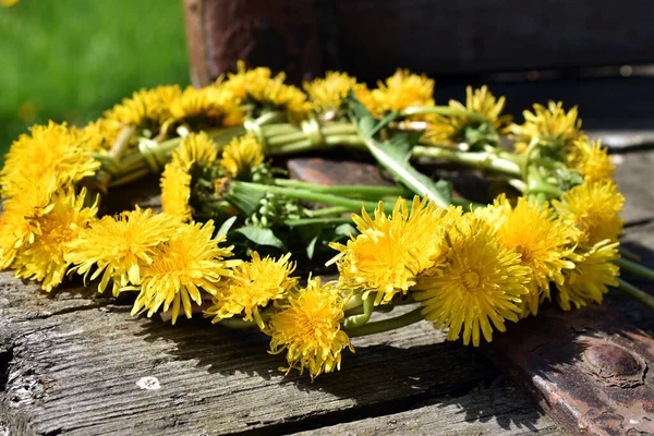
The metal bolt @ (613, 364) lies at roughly 36.1 cm from the camera.
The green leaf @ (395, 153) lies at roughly 45.6 cm from the camera.
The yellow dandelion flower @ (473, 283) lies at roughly 34.6 cm from the camera.
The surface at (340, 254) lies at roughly 34.2 cm from the camera.
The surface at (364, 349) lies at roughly 37.7 cm from the camera.
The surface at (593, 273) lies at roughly 39.1 cm from the camera.
